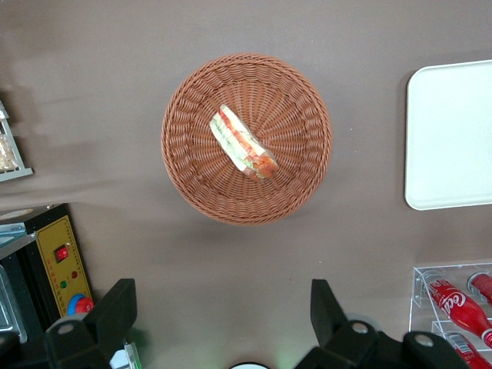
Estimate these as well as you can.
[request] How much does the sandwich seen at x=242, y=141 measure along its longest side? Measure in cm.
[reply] 14.4 cm
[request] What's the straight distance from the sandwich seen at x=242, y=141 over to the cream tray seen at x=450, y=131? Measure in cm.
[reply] 39.6 cm
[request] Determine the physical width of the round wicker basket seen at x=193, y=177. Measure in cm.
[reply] 29.2 cm
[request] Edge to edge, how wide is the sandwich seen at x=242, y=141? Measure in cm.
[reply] 4.9 cm
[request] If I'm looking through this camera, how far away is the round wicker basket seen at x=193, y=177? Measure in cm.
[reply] 56.1 cm
